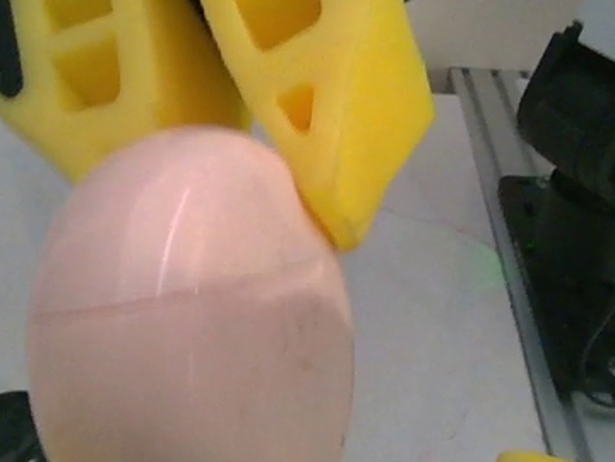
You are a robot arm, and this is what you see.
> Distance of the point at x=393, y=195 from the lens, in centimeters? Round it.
50 centimeters
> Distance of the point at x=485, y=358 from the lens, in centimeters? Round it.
38 centimeters
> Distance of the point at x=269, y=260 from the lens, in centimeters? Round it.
7 centimeters
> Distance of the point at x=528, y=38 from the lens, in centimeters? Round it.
66 centimeters
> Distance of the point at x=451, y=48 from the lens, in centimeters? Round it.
67 centimeters
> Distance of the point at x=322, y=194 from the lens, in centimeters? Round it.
8 centimeters
